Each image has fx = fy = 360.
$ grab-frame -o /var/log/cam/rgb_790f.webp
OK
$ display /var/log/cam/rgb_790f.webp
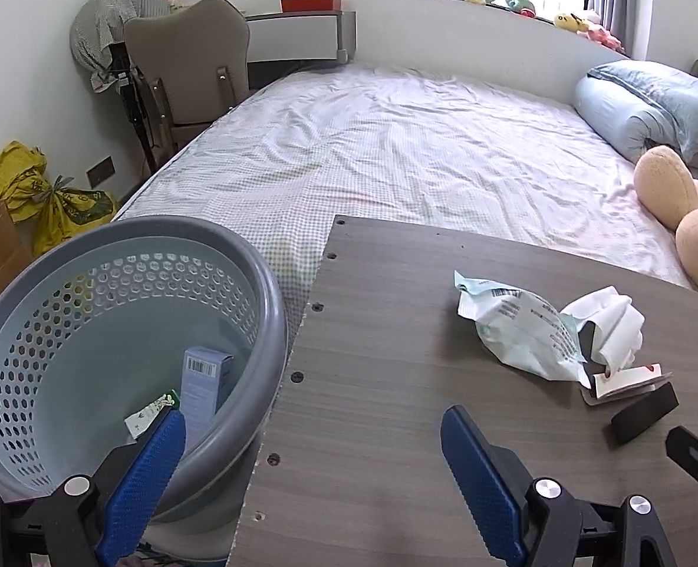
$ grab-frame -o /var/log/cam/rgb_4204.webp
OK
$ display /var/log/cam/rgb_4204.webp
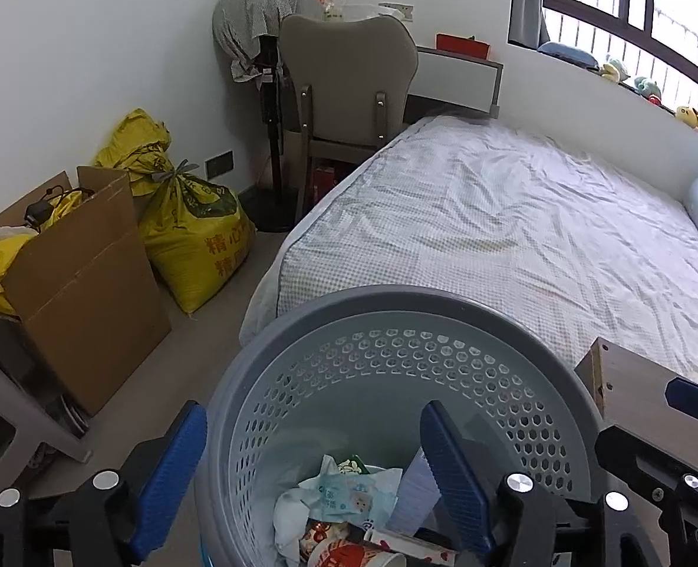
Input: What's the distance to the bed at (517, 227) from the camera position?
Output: 63.2cm.
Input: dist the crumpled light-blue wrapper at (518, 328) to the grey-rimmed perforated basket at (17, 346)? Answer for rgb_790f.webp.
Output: ~40.0cm
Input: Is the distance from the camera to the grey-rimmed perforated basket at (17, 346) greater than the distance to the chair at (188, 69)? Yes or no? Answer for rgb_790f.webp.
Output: No.
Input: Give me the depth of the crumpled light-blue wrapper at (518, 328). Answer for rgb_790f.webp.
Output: Close to 21.2cm.
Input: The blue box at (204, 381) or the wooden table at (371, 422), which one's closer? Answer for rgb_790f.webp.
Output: The wooden table, by the look of it.
